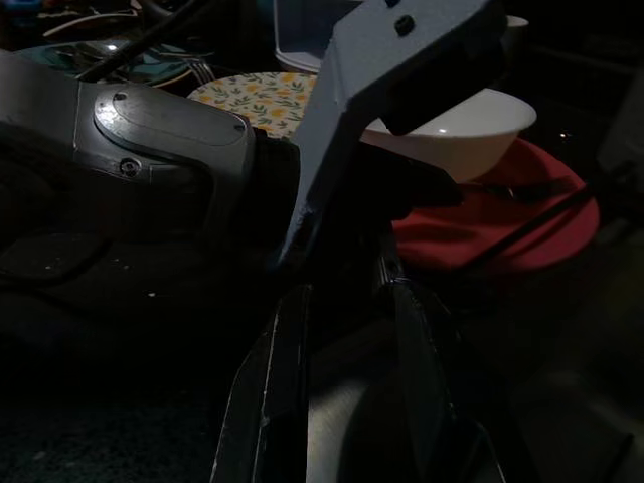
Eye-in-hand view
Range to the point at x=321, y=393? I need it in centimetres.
approximately 19.5 centimetres
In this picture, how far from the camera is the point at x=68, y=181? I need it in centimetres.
approximately 14.3 centimetres
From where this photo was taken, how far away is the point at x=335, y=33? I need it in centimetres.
approximately 14.0 centimetres
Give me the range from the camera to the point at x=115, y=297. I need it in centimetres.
approximately 20.4 centimetres
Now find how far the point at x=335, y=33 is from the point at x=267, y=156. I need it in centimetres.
approximately 5.2 centimetres
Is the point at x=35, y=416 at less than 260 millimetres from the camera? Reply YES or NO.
YES
